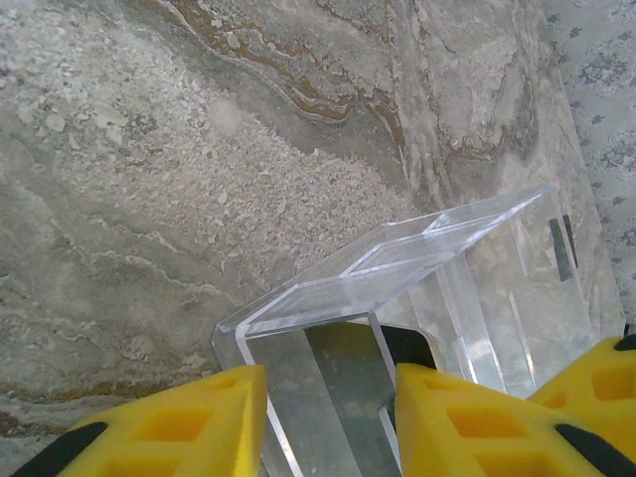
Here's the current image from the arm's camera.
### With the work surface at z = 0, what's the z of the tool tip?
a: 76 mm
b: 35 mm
b

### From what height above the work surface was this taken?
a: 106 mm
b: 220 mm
a

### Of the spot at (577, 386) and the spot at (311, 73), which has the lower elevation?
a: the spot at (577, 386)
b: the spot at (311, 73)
b

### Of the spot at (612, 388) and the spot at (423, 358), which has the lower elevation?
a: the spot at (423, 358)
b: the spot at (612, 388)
a

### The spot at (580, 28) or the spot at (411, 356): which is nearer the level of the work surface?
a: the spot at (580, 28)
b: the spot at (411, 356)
a

